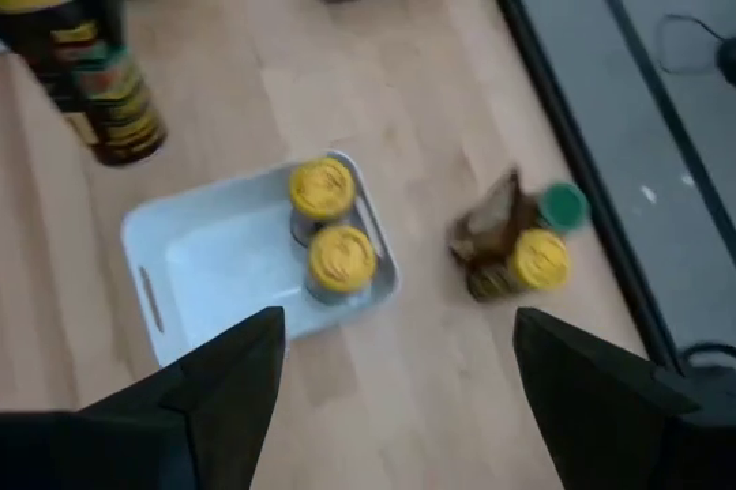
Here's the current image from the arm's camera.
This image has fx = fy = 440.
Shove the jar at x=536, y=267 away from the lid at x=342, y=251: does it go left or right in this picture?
right
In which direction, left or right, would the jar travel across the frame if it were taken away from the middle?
right
